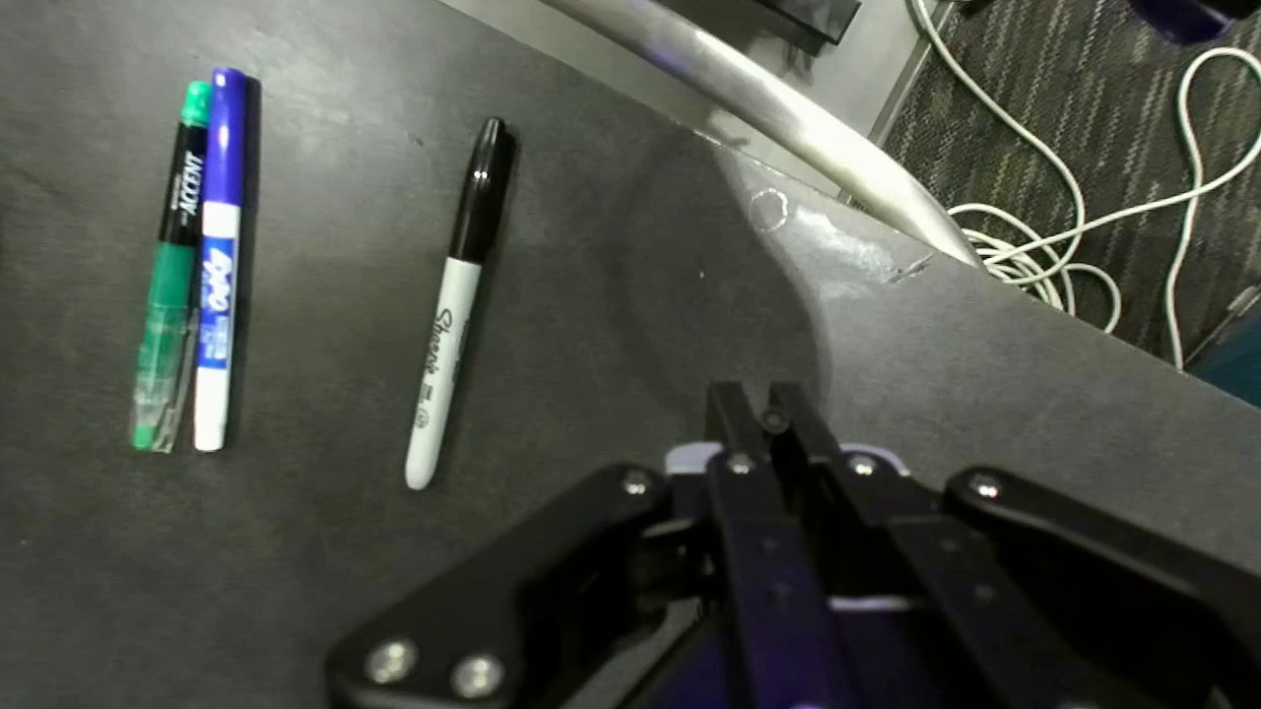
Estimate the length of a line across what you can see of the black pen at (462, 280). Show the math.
Actual size ≈ 13.4 cm
Edge pixels: (412, 487), (501, 121)
Size in the image = √((501 − 412)² + (487 − 121)²) = 377 px
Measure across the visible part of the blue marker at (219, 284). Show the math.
Actual size ≈ 13.6 cm
Edge pixels: (213, 450), (227, 68)
Size in the image = √((227 − 213)² + (450 − 68)²) = 382 px
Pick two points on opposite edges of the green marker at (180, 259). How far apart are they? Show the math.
Actual size ≈ 13.3 cm
Edge pixels: (151, 449), (208, 84)
Size in the image = √((208 − 151)² + (449 − 84)²) = 369 px
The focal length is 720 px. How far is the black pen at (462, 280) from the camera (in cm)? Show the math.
Depth = focal length × actual size ÷ size in the image = 720 × 13.4 ÷ 377 = 25.6 cm
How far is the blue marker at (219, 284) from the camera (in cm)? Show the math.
Depth = focal length × actual size ÷ size in the image = 720 × 13.6 ÷ 382 = 25.6 cm
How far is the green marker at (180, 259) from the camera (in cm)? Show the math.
Depth = focal length × actual size ÷ size in the image = 720 × 13.3 ÷ 369 = 26.0 cm
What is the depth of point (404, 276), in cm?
26.3
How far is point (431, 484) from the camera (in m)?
0.27
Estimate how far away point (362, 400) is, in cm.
26.9
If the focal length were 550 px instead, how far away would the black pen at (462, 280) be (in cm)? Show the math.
Depth = focal length × actual size ÷ size in the image = 550 × 13.4 ÷ 377 = 19.5 cm
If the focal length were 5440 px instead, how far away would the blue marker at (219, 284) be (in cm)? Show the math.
Depth = focal length × actual size ÷ size in the image = 5440 × 13.6 ÷ 382 = 193.7 cm
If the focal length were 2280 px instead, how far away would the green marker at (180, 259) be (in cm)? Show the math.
Depth = focal length × actual size ÷ size in the image = 2280 × 13.3 ÷ 369 = 82.2 cm
